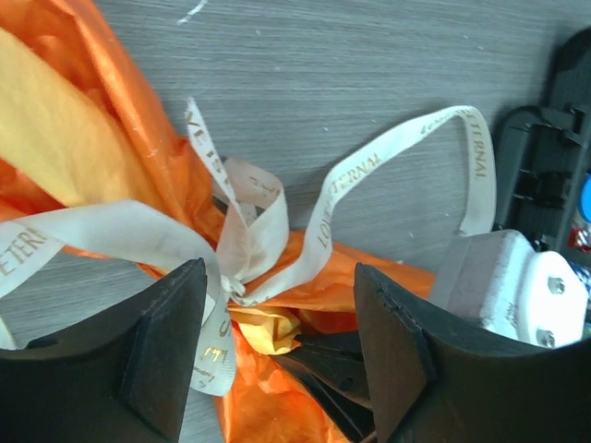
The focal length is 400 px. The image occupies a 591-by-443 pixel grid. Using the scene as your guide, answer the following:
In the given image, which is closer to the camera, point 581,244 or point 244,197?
point 244,197

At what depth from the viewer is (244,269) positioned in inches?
7.97

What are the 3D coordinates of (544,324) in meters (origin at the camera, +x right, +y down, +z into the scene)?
(0.071, 0.030, 0.115)

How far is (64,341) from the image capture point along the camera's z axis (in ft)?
0.240

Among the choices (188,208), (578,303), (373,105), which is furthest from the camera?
(373,105)

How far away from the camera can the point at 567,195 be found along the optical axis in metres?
0.357

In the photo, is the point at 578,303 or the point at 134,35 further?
the point at 134,35

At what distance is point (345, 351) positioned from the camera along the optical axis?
0.211m

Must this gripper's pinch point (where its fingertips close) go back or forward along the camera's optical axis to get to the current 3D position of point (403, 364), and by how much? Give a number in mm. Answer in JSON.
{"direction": "back", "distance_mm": 57}

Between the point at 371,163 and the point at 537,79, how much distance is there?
0.228 metres

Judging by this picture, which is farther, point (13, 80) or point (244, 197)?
point (244, 197)

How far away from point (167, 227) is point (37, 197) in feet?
0.220

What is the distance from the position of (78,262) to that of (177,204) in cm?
8.1

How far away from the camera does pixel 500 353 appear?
0.068m

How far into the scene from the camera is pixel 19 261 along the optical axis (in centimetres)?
15.2

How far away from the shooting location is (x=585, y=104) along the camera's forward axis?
35.8 centimetres

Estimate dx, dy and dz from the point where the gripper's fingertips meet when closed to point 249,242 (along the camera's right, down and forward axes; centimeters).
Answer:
(-1.6, -0.8, 5.3)

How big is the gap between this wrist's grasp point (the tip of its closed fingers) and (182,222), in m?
0.064

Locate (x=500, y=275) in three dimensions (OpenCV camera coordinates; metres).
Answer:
(0.061, 0.016, 0.119)

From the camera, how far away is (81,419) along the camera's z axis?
0.198 feet

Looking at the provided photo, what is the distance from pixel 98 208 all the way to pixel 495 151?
13.65 inches

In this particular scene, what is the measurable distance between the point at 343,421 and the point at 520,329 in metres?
0.147

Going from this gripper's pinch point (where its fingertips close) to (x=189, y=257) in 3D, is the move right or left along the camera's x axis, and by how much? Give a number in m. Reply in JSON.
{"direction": "left", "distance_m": 0.040}

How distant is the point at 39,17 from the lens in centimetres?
13.9

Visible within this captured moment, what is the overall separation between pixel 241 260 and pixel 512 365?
0.163 m

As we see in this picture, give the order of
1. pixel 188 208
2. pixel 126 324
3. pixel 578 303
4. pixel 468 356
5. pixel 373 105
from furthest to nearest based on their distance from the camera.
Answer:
1. pixel 373 105
2. pixel 188 208
3. pixel 578 303
4. pixel 126 324
5. pixel 468 356

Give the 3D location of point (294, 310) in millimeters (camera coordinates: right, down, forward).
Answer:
(-1, 54, 241)
